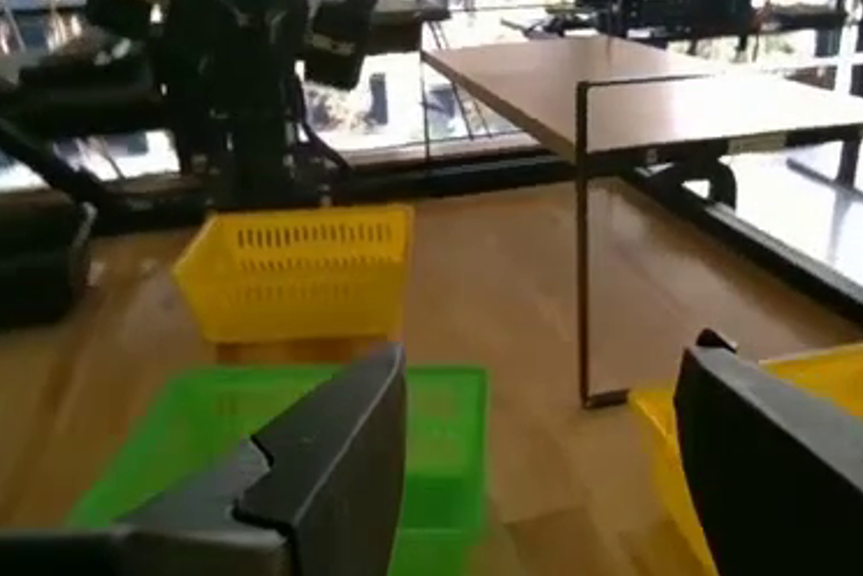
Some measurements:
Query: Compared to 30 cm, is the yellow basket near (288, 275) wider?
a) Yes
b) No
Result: b
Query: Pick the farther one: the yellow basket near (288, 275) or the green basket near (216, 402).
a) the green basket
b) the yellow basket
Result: b
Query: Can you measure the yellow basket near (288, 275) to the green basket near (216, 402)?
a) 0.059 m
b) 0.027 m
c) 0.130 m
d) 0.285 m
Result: c
